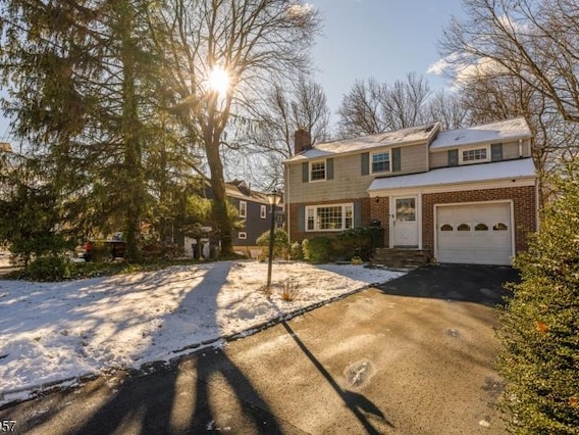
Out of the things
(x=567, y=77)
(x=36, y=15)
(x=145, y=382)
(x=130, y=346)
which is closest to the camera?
(x=145, y=382)

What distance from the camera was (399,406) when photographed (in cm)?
310

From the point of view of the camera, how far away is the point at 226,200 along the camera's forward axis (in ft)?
57.4

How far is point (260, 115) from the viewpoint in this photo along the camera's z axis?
57.4 ft

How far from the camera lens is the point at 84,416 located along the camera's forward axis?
113 inches

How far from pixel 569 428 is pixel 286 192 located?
17.0 m

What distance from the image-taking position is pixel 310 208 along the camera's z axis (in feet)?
58.6

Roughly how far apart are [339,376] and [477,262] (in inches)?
417

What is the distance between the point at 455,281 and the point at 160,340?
7.71 m

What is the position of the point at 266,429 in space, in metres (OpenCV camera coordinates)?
(-0.18, 1.69, 2.73)

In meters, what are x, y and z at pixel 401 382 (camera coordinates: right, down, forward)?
(1.16, 1.71, 3.57)

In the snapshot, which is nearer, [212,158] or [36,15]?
[36,15]

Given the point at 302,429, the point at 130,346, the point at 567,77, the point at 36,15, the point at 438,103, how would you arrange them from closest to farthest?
the point at 302,429 → the point at 130,346 → the point at 36,15 → the point at 567,77 → the point at 438,103

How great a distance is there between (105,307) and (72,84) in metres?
7.10

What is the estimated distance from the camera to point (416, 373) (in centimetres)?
378

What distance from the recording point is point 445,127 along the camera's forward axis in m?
30.5

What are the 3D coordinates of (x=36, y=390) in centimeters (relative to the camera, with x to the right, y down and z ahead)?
(-241, 164, 325)

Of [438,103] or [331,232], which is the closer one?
[331,232]

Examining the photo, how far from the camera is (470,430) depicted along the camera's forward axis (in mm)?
2759

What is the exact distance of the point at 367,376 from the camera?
3.72 m

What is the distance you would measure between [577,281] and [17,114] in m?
12.8

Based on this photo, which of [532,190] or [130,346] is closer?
[130,346]

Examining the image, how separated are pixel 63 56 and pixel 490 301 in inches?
492
